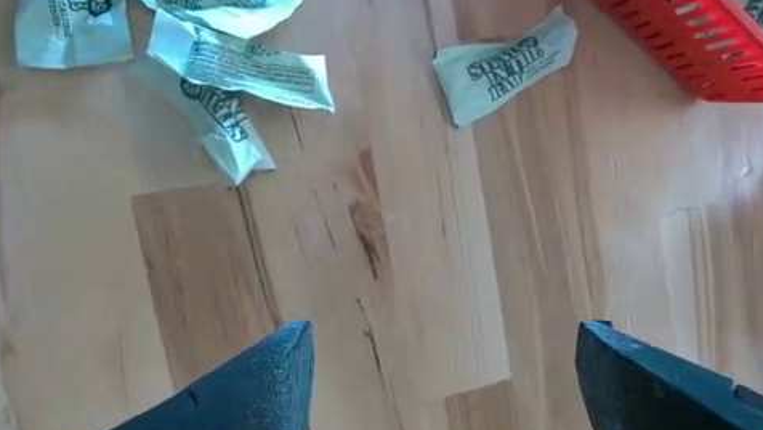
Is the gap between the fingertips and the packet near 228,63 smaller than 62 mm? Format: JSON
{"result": false}
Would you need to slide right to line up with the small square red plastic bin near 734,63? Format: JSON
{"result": true}
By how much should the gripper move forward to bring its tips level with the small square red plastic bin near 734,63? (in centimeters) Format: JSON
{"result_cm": 12}
